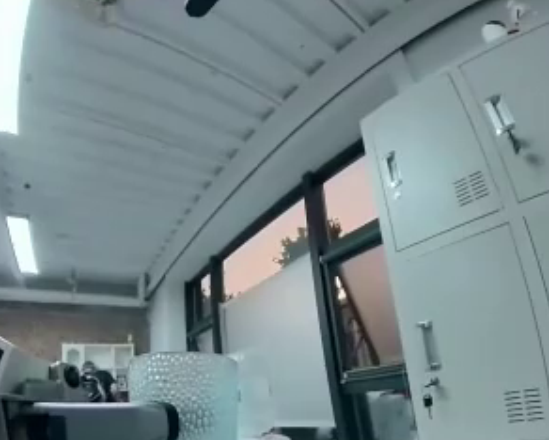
Input: Report the point-to-point distance between the cup at 183,414 and the spot at 380,245.
Output: 1.56 meters
Input: From the camera, how far is the spot at 299,269?
Output: 2.08 meters
Input: Judging from the image, how far is the spot at 299,269 from the spot at 324,390?
Output: 0.87 meters
Input: Under 4 meters from the camera, the spot at 158,115? True or false?
Output: true
Input: Depth estimate for the cup at 183,414, please.
Output: 0.15 meters
Input: How far apart, point to point, are the spot at 423,96 and the spot at 333,119?
Output: 1.16 meters
Input: What's the depth of the spot at 318,333 in this frame?
Output: 1.74 meters
